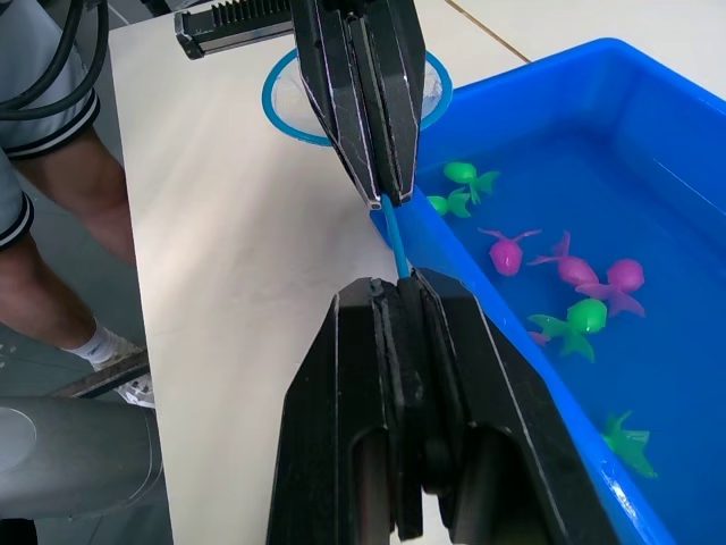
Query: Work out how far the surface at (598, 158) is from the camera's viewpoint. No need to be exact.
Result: About 0.31 m
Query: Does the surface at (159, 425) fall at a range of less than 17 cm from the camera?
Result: No
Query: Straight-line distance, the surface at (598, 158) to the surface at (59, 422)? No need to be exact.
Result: About 0.45 m
